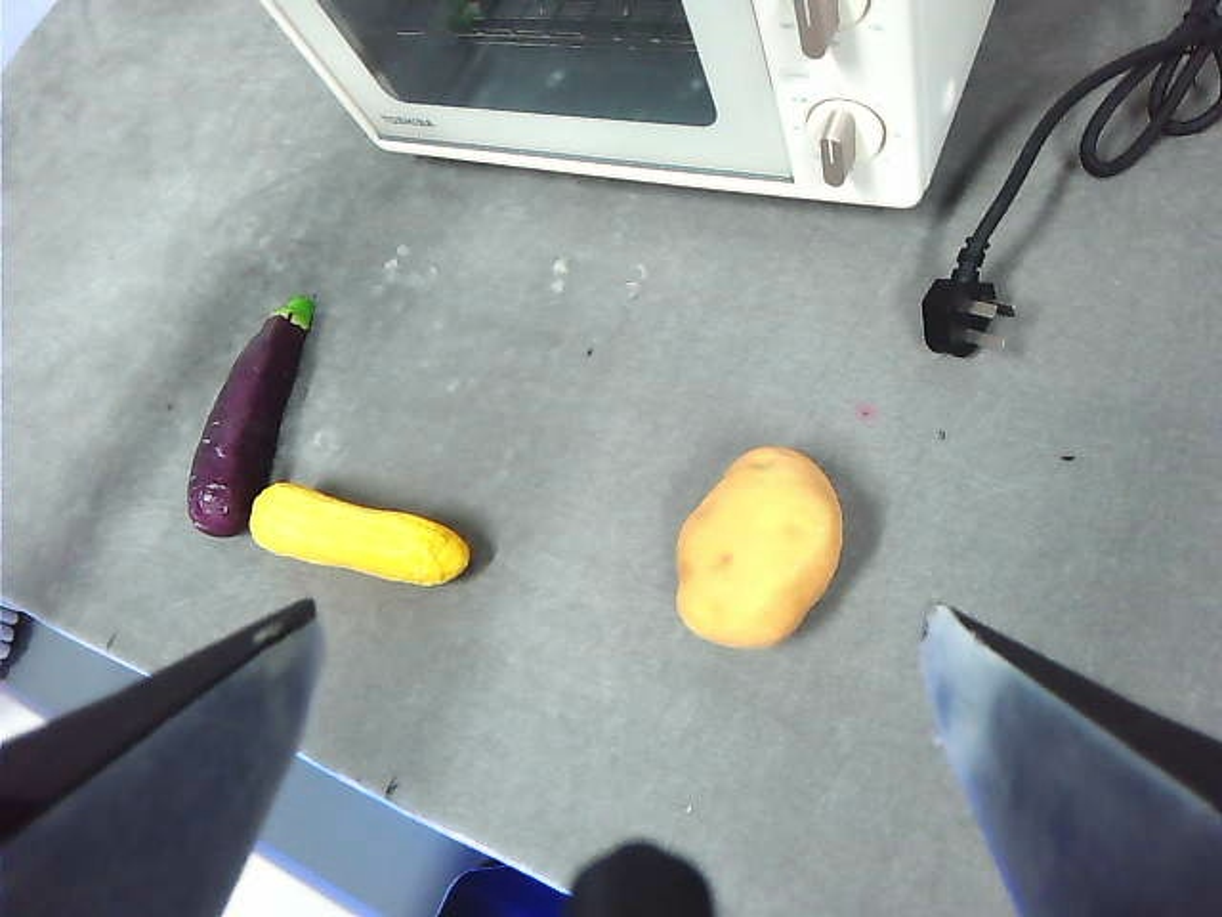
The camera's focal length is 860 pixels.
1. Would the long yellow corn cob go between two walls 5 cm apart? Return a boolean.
true
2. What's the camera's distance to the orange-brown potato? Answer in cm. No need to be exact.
35
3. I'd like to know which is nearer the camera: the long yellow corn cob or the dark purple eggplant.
long yellow corn cob
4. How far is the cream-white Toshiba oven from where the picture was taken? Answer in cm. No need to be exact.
42
